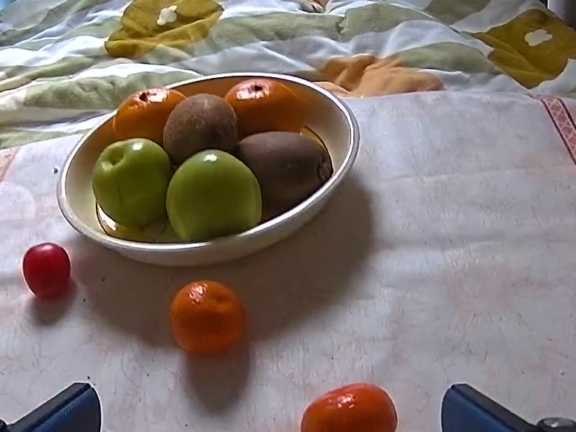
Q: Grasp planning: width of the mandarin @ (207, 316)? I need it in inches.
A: Looks like 1.5in.
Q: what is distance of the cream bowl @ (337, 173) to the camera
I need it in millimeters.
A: The cream bowl @ (337, 173) sits about 318mm away.
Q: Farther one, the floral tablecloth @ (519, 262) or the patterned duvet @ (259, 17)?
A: The patterned duvet, it's more distant.
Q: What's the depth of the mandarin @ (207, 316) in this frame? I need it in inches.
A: That's 10.5in.
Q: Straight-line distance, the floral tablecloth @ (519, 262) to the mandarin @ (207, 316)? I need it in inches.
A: Roughly 7.0in in a straight line.
